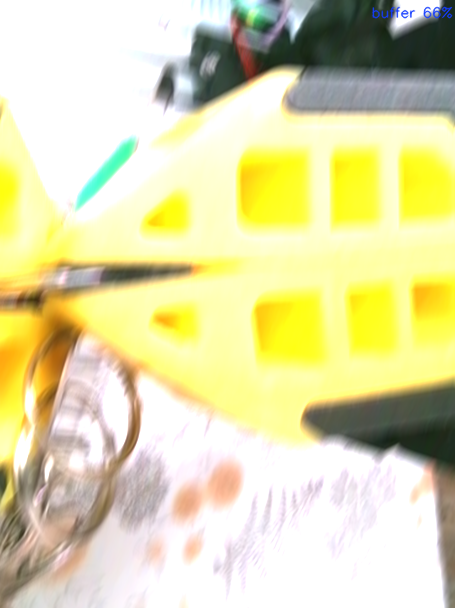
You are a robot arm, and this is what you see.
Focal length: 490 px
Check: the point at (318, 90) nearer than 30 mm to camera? No.
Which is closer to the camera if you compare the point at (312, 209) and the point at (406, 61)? The point at (312, 209), by the look of it.
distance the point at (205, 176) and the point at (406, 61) It's about 73 mm.
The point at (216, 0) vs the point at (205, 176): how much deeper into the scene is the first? The point at (216, 0) is farther by 376 mm.
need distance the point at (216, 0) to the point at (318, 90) It comes to 452 mm.
